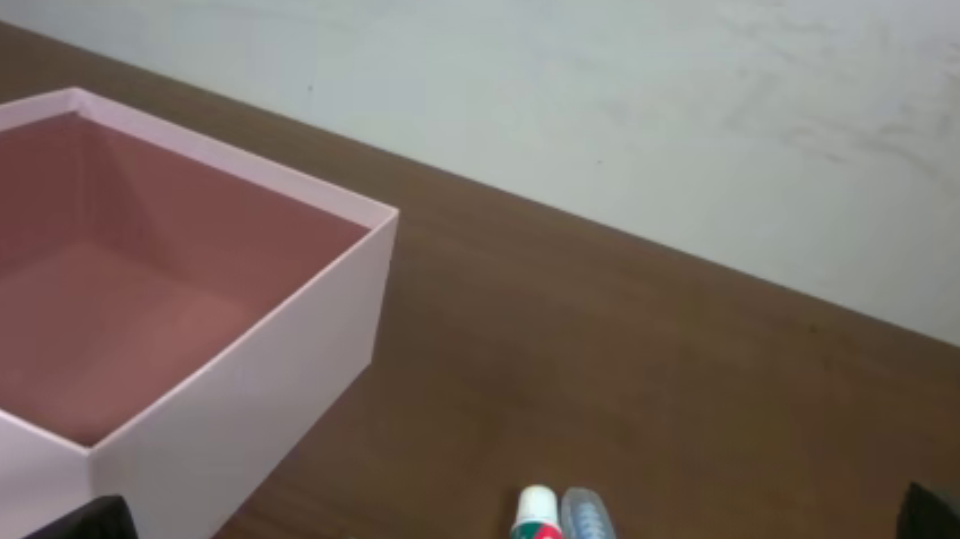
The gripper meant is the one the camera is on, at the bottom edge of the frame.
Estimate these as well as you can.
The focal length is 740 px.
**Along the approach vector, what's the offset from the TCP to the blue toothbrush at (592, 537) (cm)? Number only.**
15.5

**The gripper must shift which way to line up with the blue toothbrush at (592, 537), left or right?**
right

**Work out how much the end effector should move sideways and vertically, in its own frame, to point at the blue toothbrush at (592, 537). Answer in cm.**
4.0 right, 15.3 down

